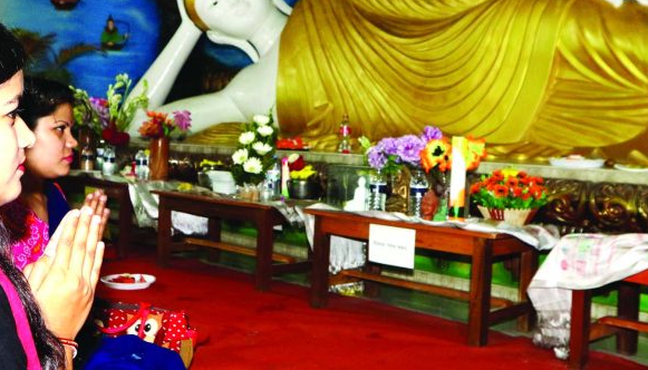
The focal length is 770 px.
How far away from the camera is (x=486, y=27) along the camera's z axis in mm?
4989

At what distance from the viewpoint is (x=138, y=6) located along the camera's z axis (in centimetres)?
832

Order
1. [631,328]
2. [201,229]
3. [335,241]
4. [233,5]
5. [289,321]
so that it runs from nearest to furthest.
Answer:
1. [631,328]
2. [289,321]
3. [335,241]
4. [201,229]
5. [233,5]

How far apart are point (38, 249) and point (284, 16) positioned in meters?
4.98

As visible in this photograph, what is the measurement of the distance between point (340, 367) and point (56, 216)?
1.20 m

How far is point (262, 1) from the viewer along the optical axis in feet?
21.2

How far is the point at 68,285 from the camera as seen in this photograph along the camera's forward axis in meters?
0.85

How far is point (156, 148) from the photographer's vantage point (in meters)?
5.53

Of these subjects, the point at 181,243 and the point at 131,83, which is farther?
the point at 131,83

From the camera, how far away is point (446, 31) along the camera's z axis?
522cm

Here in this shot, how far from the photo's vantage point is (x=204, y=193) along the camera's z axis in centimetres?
470

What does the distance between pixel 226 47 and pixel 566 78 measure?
3610 millimetres

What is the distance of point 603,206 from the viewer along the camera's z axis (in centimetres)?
370

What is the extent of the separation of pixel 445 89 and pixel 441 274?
142 cm

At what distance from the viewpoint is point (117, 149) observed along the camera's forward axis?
255 inches

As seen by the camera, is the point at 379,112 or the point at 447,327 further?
the point at 379,112

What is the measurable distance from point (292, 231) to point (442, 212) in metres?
1.92

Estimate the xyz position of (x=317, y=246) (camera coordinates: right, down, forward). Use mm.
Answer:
(-34, 308, 3814)

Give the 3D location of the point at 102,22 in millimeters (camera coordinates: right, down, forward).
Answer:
(-2349, -1715, 8152)

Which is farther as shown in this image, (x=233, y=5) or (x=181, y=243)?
(x=233, y=5)

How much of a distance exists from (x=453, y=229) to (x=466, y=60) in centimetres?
214

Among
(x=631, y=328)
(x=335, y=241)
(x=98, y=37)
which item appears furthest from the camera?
(x=98, y=37)

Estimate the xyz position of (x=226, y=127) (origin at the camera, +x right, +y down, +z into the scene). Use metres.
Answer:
(-0.79, -0.47, 6.27)
